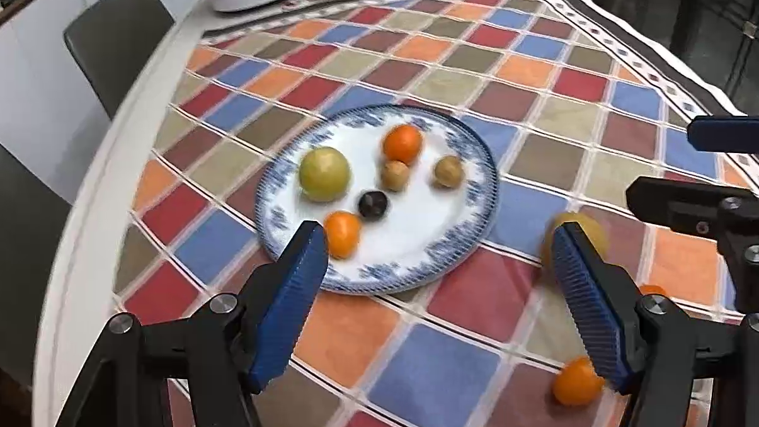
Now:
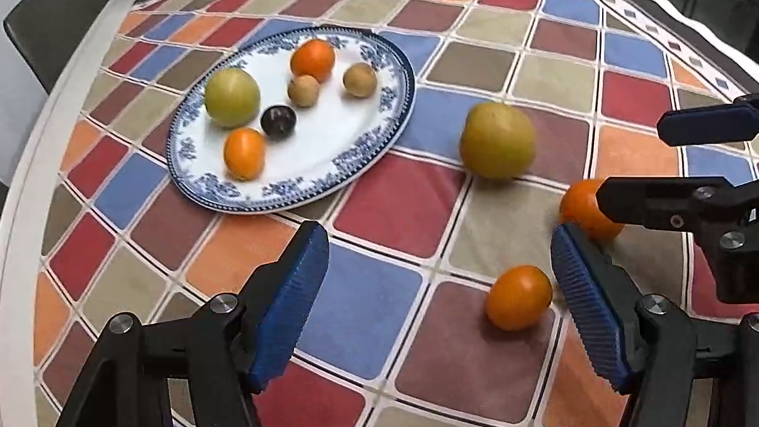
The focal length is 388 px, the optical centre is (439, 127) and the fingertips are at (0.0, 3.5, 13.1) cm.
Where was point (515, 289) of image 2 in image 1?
[577, 373]
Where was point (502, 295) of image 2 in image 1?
[566, 377]
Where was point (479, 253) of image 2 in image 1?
[550, 341]
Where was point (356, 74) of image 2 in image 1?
[447, 166]
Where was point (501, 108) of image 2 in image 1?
[575, 208]
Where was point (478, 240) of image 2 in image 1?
[549, 330]
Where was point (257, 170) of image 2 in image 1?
[353, 252]
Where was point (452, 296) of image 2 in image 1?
[525, 376]
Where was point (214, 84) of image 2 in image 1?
[309, 162]
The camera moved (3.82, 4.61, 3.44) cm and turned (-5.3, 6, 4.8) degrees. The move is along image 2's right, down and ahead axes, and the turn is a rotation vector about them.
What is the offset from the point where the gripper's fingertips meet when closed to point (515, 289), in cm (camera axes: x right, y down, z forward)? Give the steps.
Same point in image 1: (577, 373)
Lens distortion: too large to triangulate
Depth ≈ 17.1 cm
Right of the camera ≈ 3.6 cm
Down from the camera ≈ 7.7 cm
Offset = (right, down, depth) - fingertips = (3.6, 7.7, 17.1) - (0.0, 3.5, 13.1) = (3.6, 4.2, 4.0) cm
Between the fingers? no
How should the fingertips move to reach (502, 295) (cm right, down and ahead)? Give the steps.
Same point in image 1: (566, 377)
Lens distortion: too large to triangulate
Depth ≈ 17.2 cm
Right of the camera ≈ 3.0 cm
Down from the camera ≈ 8.0 cm
Offset = (right, down, depth) - fingertips = (3.0, 8.0, 17.2) - (0.0, 3.5, 13.1) = (3.0, 4.5, 4.1) cm
Between the fingers? no
